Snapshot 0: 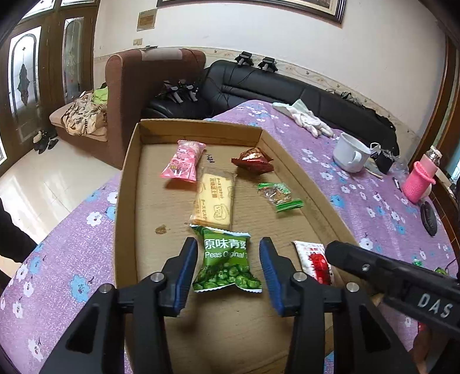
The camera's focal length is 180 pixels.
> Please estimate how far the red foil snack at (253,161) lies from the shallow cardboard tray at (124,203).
roughly 155 mm
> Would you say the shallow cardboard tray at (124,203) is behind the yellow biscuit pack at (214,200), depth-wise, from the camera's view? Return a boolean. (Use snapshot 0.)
false
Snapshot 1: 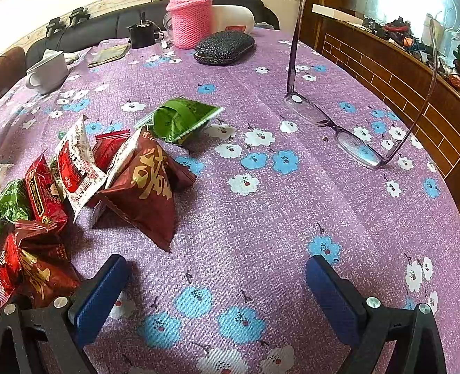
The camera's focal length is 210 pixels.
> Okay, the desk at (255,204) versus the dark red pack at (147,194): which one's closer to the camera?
Pretty sure it's the dark red pack.
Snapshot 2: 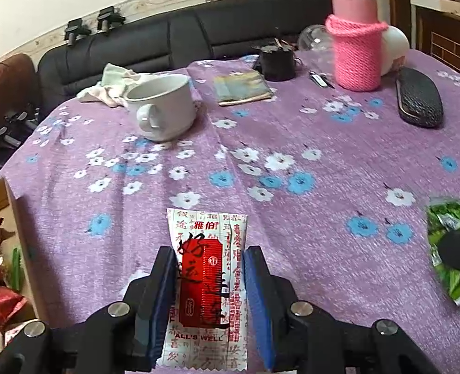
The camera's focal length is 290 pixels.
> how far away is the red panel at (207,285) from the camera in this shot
Its depth is about 112 mm.
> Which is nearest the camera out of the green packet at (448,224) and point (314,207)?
Should be the green packet at (448,224).
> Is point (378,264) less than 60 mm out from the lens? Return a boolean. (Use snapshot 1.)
false
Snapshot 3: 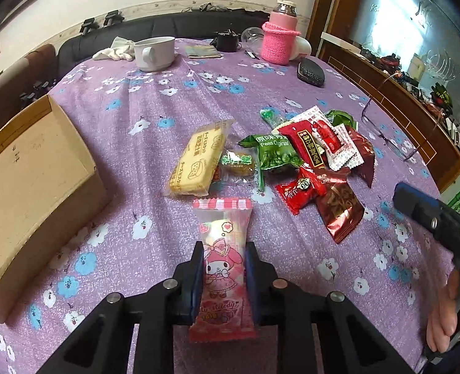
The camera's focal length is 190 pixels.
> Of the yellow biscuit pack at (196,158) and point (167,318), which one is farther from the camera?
My answer is the yellow biscuit pack at (196,158).
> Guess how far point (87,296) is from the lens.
Point (87,296) sits about 89 mm away.
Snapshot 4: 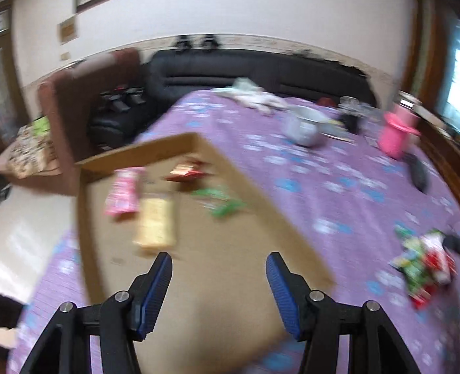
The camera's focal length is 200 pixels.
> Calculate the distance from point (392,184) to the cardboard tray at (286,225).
Estimated: 323 mm.
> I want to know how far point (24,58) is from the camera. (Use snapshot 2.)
Around 1314 mm.
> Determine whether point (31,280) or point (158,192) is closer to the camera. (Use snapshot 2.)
Point (31,280), I think.
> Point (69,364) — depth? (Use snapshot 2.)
Estimated at 61 mm.
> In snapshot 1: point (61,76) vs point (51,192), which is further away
Point (61,76) sits farther back.
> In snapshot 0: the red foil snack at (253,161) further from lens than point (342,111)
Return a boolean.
false
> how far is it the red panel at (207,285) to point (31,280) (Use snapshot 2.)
About 152 mm apart.
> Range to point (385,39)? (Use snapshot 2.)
Point (385,39) sits about 366 mm away.
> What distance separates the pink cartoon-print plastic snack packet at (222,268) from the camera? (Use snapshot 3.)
Maybe 105 mm.
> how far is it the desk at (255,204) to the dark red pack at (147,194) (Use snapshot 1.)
That's roughly 69 mm.
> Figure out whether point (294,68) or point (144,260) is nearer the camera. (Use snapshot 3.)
It looks like point (144,260) is nearer.
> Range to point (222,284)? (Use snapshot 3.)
Roughly 100 mm.
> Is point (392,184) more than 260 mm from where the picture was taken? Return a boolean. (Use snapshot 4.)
true
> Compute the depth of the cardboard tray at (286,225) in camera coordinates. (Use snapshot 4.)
Roughly 209 mm from the viewpoint.
